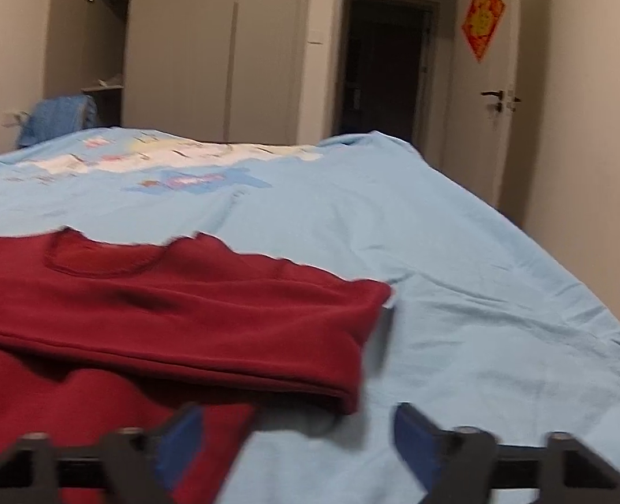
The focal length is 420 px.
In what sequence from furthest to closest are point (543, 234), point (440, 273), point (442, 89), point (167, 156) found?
point (442, 89)
point (543, 234)
point (167, 156)
point (440, 273)

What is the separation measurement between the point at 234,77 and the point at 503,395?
9.856ft

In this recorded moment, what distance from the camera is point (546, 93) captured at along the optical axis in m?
2.10

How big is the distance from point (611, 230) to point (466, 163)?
1.09m

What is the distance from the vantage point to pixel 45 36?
2439 mm

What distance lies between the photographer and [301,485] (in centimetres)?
15.9

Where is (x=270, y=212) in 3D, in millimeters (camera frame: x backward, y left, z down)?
(-569, 52, -54)

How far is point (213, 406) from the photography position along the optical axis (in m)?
0.20

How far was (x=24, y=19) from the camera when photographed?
2180 mm

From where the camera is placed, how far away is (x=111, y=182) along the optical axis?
0.81 metres

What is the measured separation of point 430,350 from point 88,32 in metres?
3.78

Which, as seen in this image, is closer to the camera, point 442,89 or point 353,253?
point 353,253

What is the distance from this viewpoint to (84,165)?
1099 millimetres

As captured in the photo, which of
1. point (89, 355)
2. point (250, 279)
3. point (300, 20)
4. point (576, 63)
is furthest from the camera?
point (300, 20)

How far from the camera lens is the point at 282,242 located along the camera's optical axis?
1.509 ft

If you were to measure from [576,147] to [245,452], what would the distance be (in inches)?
87.70

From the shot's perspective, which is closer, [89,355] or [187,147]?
[89,355]

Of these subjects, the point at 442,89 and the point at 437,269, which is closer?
the point at 437,269

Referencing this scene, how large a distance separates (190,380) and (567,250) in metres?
2.14

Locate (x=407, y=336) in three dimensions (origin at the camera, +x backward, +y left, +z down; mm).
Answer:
(-288, -68, 57)

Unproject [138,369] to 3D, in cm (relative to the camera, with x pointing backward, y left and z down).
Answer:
(-20.6, 9.1, 6.0)

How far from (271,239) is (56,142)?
141.0 centimetres

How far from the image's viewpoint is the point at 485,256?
0.44 meters
